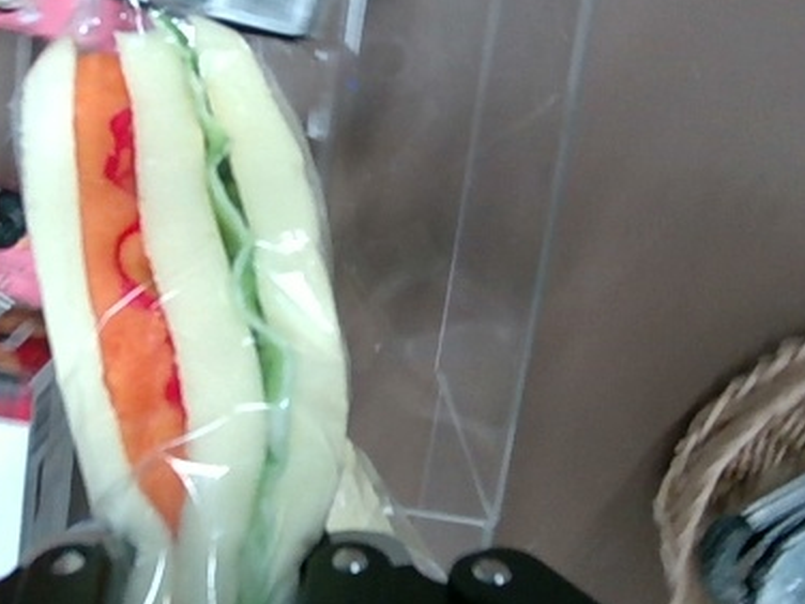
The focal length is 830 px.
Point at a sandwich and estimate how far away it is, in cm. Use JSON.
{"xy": [170, 185], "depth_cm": 13.1}
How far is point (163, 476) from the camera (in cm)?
11.8
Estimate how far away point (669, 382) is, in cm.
42.3
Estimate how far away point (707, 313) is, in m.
0.415
